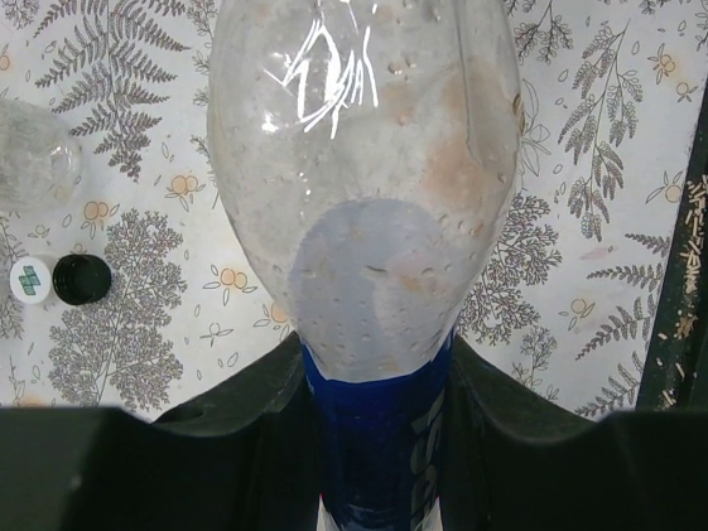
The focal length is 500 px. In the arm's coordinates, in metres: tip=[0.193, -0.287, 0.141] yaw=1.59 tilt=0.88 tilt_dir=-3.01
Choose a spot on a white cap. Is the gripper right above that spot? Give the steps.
White cap: pixel (32, 273)
Where the gripper would land: (380, 324)
Offset right in the picture ≈ -0.226 m
Offset up in the picture ≈ 0.011 m
Picture right, in the arm's axes = (cos(yaw), sin(yaw)) = (cos(1.59), sin(1.59)) = (-0.019, 1.000)
Picture up, in the arm's axes = (-sin(yaw), cos(yaw)) = (-1.000, -0.019)
Move = offset right × picture right + offset up × picture up = -0.226 × (-0.019, 1.000) + 0.011 × (-1.000, -0.019) = (-0.007, -0.226) m
Target = tip + move = (0.193, -0.287) + (-0.007, -0.226) = (0.186, -0.513) m
Distance to move = √((-0.007)² + (-0.226)²) = 0.226 m
Lined up (within 0.02 m)? 0.226 ≥ 0.02, so no
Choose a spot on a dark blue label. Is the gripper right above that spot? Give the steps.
Dark blue label: pixel (376, 426)
Where the gripper would land: (380, 324)
Offset right in the picture ≈ 0.009 m
Offset up in the picture ≈ -0.011 m
Picture right, in the arm's axes = (cos(yaw), sin(yaw)) = (cos(1.59), sin(1.59)) = (-0.019, 1.000)
Picture up, in the arm's axes = (-sin(yaw), cos(yaw)) = (-1.000, -0.019)
Move = offset right × picture right + offset up × picture up = 0.009 × (-0.019, 1.000) + (-0.011) × (-1.000, -0.019) = (0.011, 0.009) m
Target = tip + move = (0.193, -0.287) + (0.011, 0.009) = (0.204, -0.278) m
Distance to move = √(0.011² + 0.009²) = 0.014 m
Lined up (within 0.02 m)? 0.014 < 0.02, so yes
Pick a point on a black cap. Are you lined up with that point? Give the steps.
Black cap: pixel (82, 278)
Where the gripper would land: (380, 324)
Offset right in the picture ≈ -0.199 m
Offset up in the picture ≈ 0.009 m
Picture right, in the arm's axes = (cos(yaw), sin(yaw)) = (cos(1.59), sin(1.59)) = (-0.019, 1.000)
Picture up, in the arm's axes = (-sin(yaw), cos(yaw)) = (-1.000, -0.019)
Move = offset right × picture right + offset up × picture up = -0.199 × (-0.019, 1.000) + 0.009 × (-1.000, -0.019) = (-0.005, -0.199) m
Target = tip + move = (0.193, -0.287) + (-0.005, -0.199) = (0.188, -0.486) m
Distance to move = √((-0.005)² + (-0.199)²) = 0.199 m
Lined up (within 0.02 m)? 0.199 ≥ 0.02, so no
